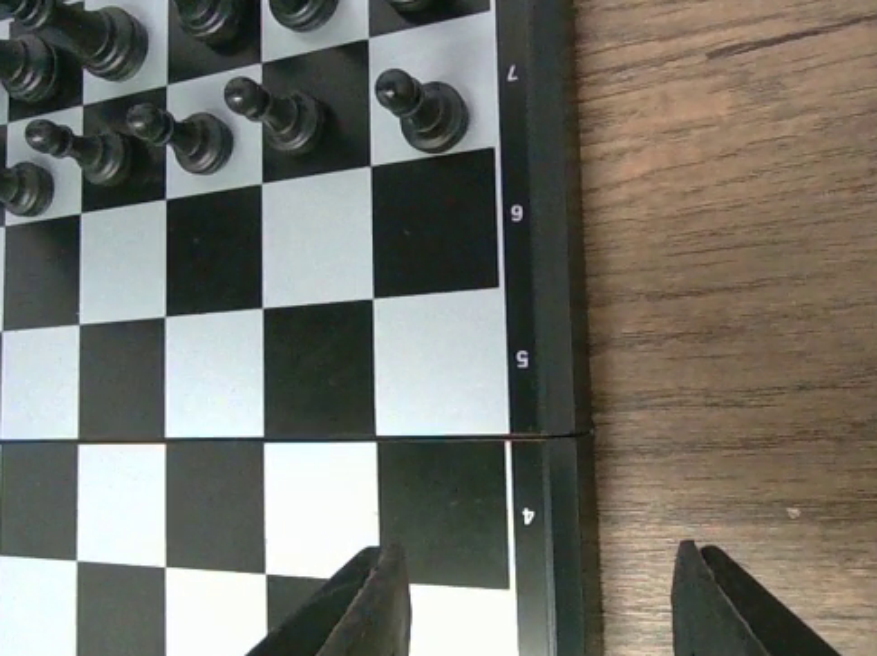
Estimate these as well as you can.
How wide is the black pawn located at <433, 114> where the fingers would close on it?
It's about 1.3cm across.
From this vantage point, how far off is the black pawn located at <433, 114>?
The depth is 15.2cm.
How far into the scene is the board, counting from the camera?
The board sits about 17.3cm away.
